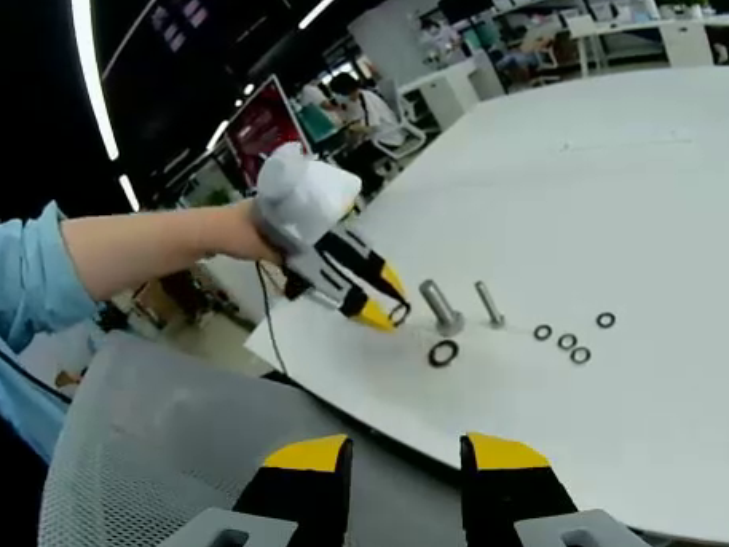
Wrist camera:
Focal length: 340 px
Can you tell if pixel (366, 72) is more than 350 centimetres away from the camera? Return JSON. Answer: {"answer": true}
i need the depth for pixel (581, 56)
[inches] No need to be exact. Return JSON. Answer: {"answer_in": 80}
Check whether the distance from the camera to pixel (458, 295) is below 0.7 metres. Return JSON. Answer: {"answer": true}
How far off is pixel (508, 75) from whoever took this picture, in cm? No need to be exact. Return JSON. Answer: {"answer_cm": 329}
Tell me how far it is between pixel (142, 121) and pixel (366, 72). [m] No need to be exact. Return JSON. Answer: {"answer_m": 3.25}
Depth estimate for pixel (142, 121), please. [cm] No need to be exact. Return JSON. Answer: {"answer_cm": 333}
